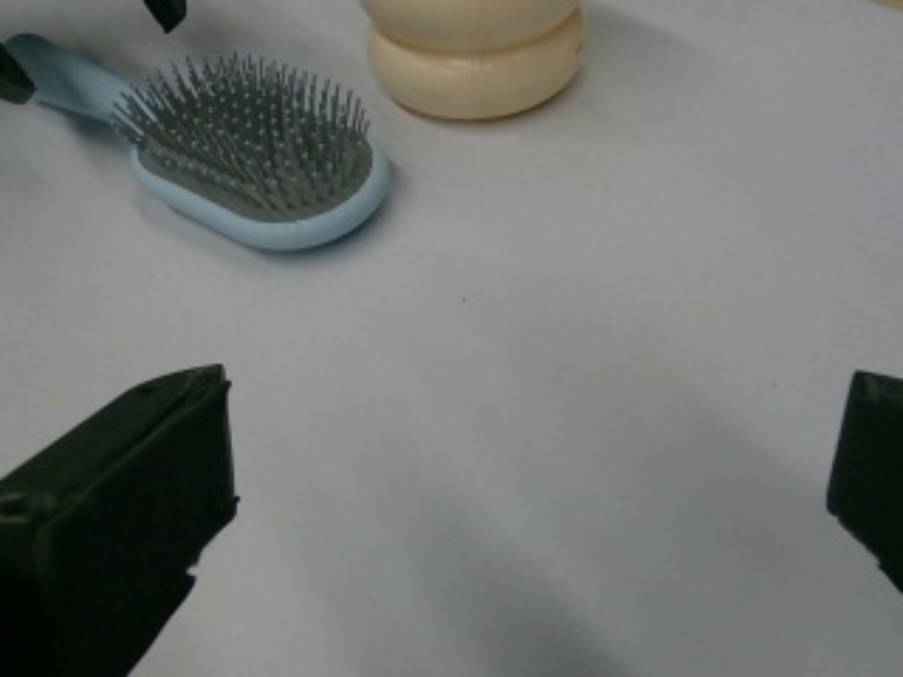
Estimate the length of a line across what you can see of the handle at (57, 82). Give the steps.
Actual span ≈ 2.6 cm
Edge pixels: (48, 102), (72, 54)
Span in pixels = √((72 - 48)² + (102 - 54)²) = 54 px
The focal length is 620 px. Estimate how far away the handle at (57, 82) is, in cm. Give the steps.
Distance = focal length × actual span / span in pixels = 620 × 2.6 / 54 = 29.9 cm
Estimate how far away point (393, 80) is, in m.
0.273
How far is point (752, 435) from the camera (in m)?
0.177
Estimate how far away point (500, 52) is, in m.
0.252
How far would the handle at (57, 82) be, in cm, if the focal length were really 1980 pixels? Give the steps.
Distance = focal length × actual span / span in pixels = 1980 × 2.6 / 54 = 95.3 cm
